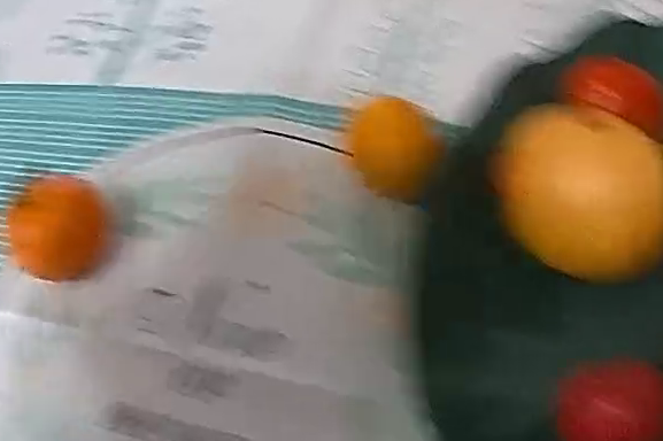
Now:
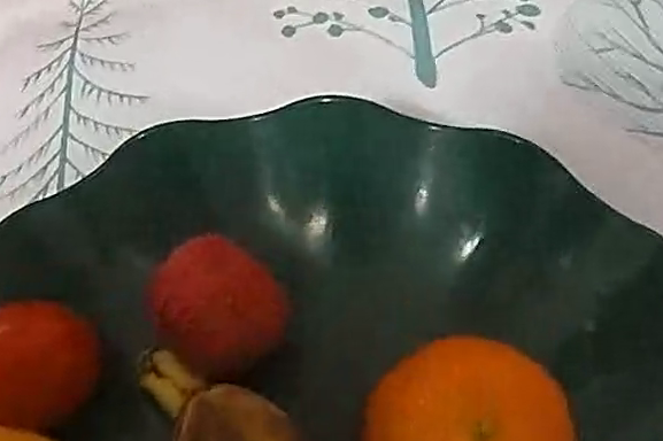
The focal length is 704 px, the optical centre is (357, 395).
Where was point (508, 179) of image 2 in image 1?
out of view
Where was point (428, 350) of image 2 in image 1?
out of view
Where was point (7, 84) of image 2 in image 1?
out of view
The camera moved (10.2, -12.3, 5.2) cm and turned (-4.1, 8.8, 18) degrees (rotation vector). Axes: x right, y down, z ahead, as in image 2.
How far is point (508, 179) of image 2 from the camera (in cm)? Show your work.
Same point in image 1: out of view, so can't triangulate
Depth ≈ 16.4 cm
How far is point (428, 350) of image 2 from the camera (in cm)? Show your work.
Same point in image 1: out of view, so can't triangulate
Depth ≈ 14.9 cm
